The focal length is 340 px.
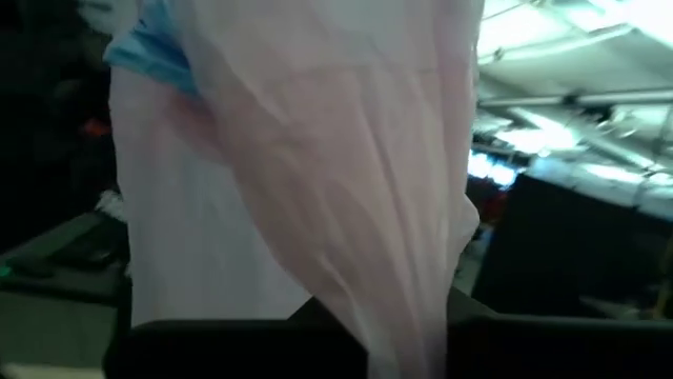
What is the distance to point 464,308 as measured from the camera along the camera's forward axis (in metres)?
0.060

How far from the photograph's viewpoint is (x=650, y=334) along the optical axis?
3.4 cm

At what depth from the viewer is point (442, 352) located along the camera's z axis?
0.052m

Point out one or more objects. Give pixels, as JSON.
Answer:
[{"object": "pink film", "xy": [337, 180]}]

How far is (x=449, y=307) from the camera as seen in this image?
0.202 feet
